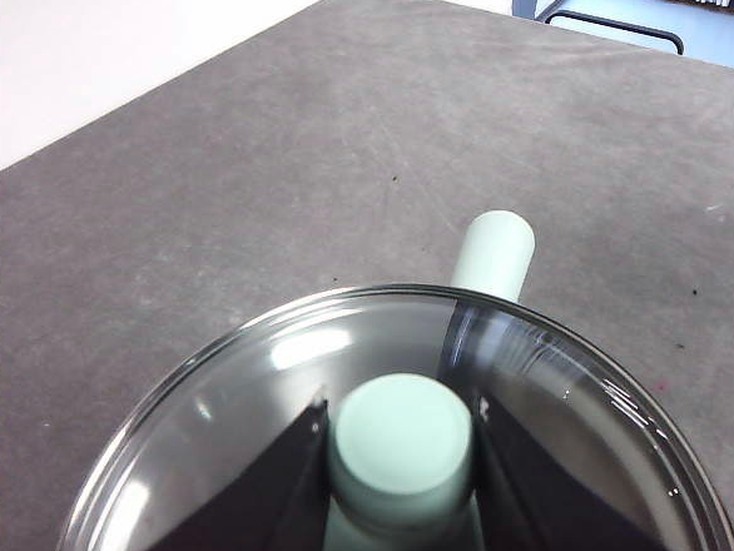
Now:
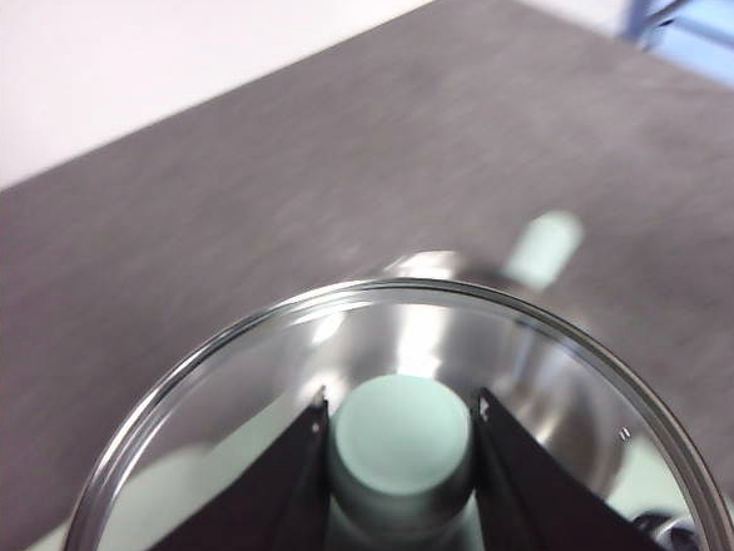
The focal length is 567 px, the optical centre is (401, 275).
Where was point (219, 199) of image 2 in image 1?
[55, 274]
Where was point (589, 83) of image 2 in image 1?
[496, 66]
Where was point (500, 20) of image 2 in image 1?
[385, 15]
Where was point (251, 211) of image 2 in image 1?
[99, 282]
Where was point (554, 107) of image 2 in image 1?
[463, 97]
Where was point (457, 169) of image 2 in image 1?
[363, 184]
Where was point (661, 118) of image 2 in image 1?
[584, 91]
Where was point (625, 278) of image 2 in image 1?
[589, 280]
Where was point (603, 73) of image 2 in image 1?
[509, 54]
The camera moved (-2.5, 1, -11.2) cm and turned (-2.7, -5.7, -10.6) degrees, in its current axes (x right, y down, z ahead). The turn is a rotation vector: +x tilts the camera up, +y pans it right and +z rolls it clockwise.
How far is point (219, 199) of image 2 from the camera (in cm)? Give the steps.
Match in image 1: (55, 274)
Lens distortion: small
Without the rotation = (55, 274) rotated by (2.7, 5.7, 10.6) degrees = (135, 193)
Shift in x = 135 - 219 = -84 px
Pixels from centre = 135 - 401 = -266 px
Depth = (focal length * move right - pixels from centre * move ahead) / shift = (567 * (-2.5) - (-266) * (-11.2)) / (-84) = (-1417.5 - 2979.2) / (-84) = -4396.7 / (-84) = 52.3 cm
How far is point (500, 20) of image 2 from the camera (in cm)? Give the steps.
Match in image 1: (385, 15)
Lens distortion: small
Without the rotation = (385, 15) rotated by (2.7, 5.7, 10.6) degrees = (494, -13)
Shift in y = -13 - 20 = -33 px
Pixels from centre = -13 - 275 = -288 px
Depth = (focal length * move down - pixels from centre * move ahead) / shift = (567 * 1 - (-288) * (-11.2)) / (-33) = (567 - 3225.6) / (-33) = -2658.6 / (-33) = 80.6 cm
